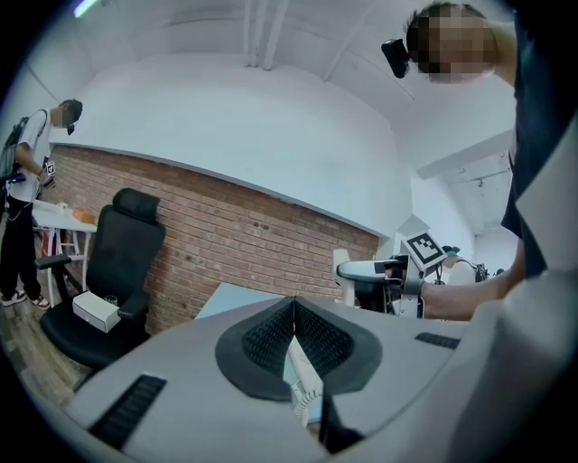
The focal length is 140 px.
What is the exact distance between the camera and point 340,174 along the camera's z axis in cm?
100.5

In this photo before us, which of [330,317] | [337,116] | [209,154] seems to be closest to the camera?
[330,317]

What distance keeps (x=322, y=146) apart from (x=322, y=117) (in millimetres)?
366

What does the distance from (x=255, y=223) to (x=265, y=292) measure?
0.495 meters

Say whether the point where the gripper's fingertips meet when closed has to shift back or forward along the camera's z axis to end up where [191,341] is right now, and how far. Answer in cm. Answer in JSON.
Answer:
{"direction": "back", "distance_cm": 6.5}

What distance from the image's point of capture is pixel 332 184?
976 mm

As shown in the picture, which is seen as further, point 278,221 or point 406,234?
point 406,234

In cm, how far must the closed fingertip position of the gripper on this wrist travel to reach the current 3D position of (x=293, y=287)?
93.6

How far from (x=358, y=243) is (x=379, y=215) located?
0.312 m

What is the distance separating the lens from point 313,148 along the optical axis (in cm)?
96.7

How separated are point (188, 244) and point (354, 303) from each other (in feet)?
3.296

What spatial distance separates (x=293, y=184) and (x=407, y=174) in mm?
1129

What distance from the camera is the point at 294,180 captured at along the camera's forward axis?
2.954ft

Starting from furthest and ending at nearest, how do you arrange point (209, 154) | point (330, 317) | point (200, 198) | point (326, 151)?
point (326, 151) → point (200, 198) → point (209, 154) → point (330, 317)

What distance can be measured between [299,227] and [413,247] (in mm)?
859

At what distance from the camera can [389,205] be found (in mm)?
1129

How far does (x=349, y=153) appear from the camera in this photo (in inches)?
41.82

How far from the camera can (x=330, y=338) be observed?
66 millimetres

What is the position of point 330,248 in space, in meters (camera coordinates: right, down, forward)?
(0.322, 0.148, 1.083)

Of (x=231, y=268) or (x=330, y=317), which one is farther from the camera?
(x=231, y=268)

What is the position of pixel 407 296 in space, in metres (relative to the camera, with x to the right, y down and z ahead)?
(0.195, 0.111, 0.175)

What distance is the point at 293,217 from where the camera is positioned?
102.0 cm

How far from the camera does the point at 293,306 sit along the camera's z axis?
0.101 metres

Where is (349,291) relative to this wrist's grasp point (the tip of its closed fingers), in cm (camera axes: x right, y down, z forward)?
(9.8, 5.9, 11.6)

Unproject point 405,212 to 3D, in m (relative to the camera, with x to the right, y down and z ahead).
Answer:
(1.009, -0.151, 0.993)

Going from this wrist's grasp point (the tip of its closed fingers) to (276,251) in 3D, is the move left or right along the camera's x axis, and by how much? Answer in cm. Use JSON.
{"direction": "left", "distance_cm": 11.3}
